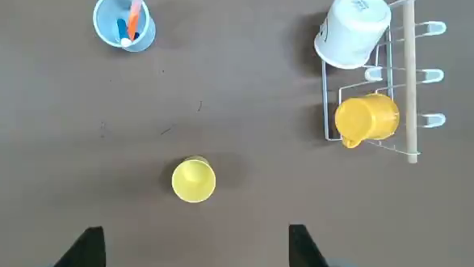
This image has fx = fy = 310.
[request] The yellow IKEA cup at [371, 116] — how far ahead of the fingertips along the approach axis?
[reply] The along-axis distance from the fingertips to the yellow IKEA cup at [371, 116] works out to 307 mm.
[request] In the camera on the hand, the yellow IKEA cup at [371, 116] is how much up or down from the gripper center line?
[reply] In the eye-in-hand camera, the up/down gap between the gripper's aim and the yellow IKEA cup at [371, 116] is 21 mm up.
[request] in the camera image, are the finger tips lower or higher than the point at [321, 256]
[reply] The finger tips are higher in the camera image.
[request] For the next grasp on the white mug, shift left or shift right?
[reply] From the hand's current position, the white mug is to the right.
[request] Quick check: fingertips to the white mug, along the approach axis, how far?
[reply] The axial distance from the jaws to the white mug is 313 mm.
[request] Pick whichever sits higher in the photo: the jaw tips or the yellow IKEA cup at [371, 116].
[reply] In the photo, the yellow IKEA cup at [371, 116] appears higher than the jaw tips.
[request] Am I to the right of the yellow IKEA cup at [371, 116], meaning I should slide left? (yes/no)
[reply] no
